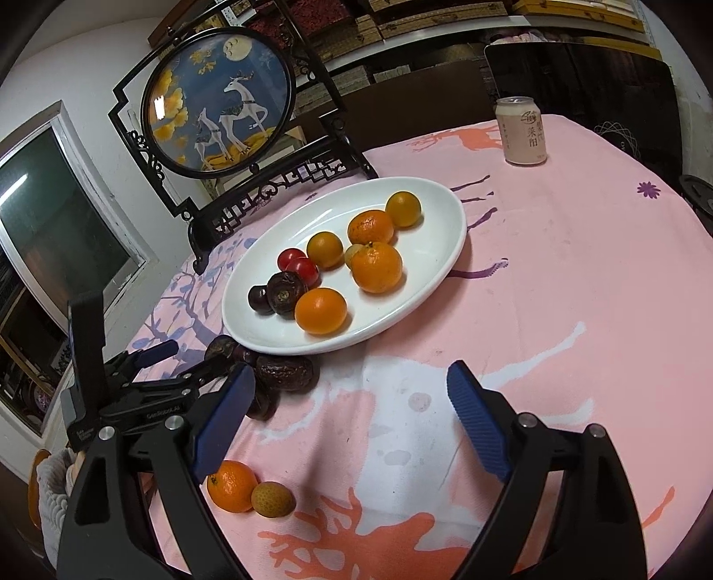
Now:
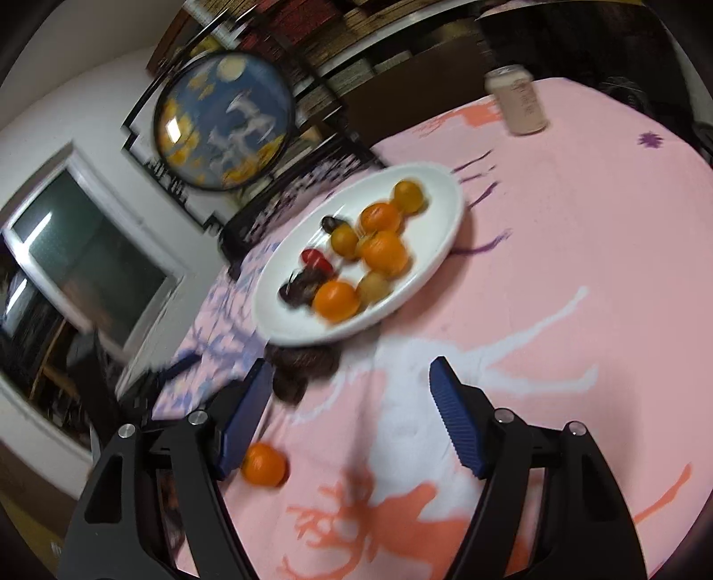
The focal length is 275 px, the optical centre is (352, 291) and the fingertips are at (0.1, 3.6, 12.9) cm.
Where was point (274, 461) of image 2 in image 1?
[244, 480]
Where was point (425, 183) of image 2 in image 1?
[421, 198]
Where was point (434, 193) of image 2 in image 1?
[428, 210]
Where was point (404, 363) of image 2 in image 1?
[394, 385]
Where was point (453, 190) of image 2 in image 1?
[457, 209]
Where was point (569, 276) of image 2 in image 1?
[568, 310]
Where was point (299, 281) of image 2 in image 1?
[274, 284]
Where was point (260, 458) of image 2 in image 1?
[228, 475]
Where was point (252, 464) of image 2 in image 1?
[220, 483]
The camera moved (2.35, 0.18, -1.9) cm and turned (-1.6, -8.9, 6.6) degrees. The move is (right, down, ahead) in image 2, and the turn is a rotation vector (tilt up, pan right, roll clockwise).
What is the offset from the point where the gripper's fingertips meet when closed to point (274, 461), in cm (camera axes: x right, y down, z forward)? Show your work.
Match in image 1: (244, 480)
Lens distortion: too large to triangulate
Depth by eye ≈ 16.5 cm
Right of the camera ≈ -5.6 cm
Down from the camera ≈ 12.3 cm
Offset = (right, down, depth) - fingertips = (-5.6, 12.3, 16.5) - (0.1, 3.6, 12.9) = (-5.7, 8.7, 3.6) cm
Is that point where the fingertips would close? no
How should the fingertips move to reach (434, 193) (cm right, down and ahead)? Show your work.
Match in image 1: (428, 210)
Lens distortion: small
With the camera's turn undone = (428, 210) rotated by (1.6, 8.9, -6.6) degrees = (466, 186)
Shift in x = 466 - 434 = 32 px
Pixels from centre = 466 - 352 = 114 px
Depth = (focal length * move right - pixels from centre * move ahead) / shift = (275 * 2.35 - 114 * (-1.9)) / 32 = (646.25 - (-216.6)) / 32 = 862.85 / 32 = 27.0 cm
Right of the camera ≈ 8.7 cm
Down from the camera ≈ -10.4 cm
Offset = (right, down, depth) - fingertips = (8.7, -10.4, 27.0) - (0.1, 3.6, 12.9) = (8.6, -14.0, 14.1) cm
Is that point where the fingertips would close? no
